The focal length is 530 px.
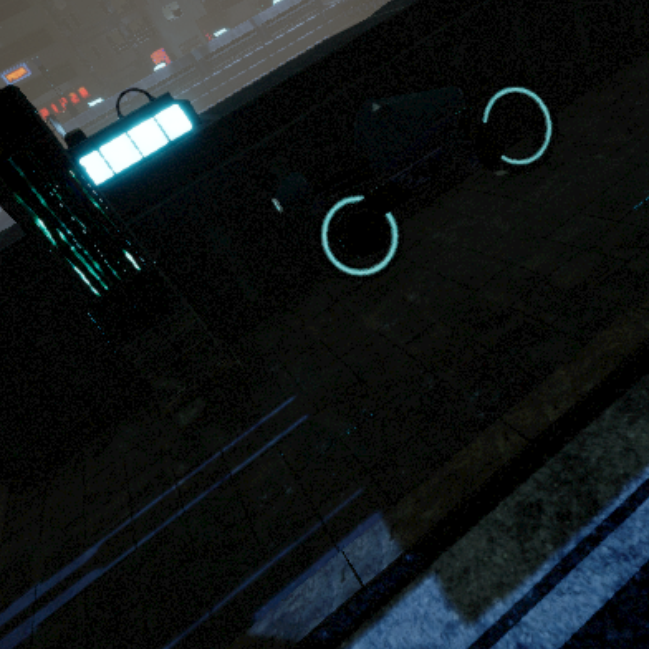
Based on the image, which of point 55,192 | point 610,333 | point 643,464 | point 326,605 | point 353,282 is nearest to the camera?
point 643,464

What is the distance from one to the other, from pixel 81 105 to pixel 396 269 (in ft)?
181

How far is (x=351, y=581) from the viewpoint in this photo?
3.03m

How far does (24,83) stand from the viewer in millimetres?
45891

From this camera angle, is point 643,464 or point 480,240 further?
point 480,240

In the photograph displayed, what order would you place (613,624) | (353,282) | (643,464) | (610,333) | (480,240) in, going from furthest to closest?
(353,282) > (480,240) > (610,333) > (643,464) > (613,624)

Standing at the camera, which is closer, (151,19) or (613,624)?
(613,624)

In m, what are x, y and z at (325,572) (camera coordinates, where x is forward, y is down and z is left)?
(3.16, 1.41, -0.01)

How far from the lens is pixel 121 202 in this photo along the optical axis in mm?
4970

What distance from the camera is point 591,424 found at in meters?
3.09

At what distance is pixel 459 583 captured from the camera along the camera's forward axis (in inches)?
109

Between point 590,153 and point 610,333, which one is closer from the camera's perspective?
point 610,333

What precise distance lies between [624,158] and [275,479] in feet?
14.5

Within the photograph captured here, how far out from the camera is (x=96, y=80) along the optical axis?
1902 inches

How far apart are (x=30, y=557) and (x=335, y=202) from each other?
403cm

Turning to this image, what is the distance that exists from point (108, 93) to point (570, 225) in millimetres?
53866

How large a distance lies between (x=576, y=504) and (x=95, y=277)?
3984 mm

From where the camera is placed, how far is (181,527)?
159 inches

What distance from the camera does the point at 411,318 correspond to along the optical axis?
464cm

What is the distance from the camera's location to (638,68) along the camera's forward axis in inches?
251

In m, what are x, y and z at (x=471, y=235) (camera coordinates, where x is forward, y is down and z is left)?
(5.21, -0.91, -1.48)

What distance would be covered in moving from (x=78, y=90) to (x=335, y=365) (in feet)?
182

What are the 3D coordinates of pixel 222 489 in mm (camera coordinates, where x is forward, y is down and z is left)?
(4131, 1227, 760)
